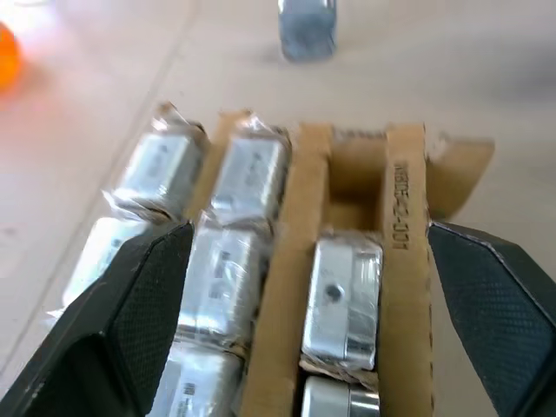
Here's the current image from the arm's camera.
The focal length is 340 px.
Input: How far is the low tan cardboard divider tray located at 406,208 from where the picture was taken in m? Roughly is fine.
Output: 0.14
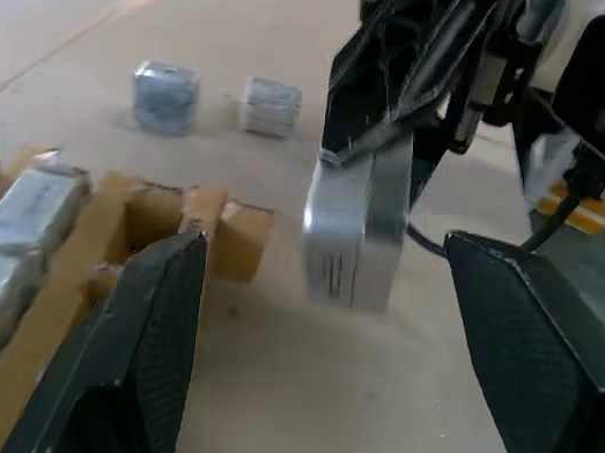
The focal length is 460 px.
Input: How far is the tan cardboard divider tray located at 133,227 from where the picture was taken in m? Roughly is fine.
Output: 0.22
